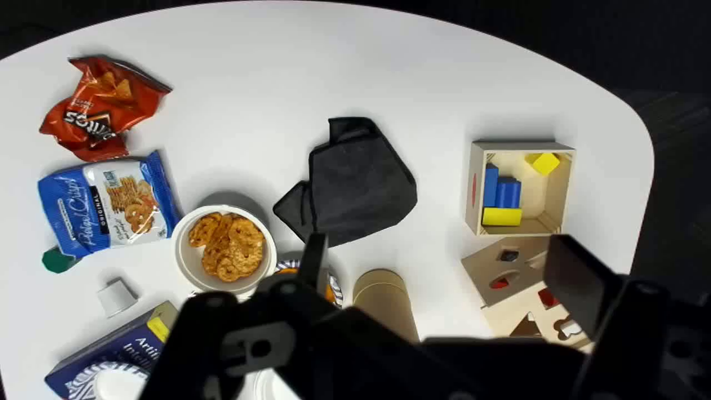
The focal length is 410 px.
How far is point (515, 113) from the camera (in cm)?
61.5
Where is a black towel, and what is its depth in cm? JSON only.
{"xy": [356, 198], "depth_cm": 60.7}
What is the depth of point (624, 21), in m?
1.28
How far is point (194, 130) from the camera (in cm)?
60.7
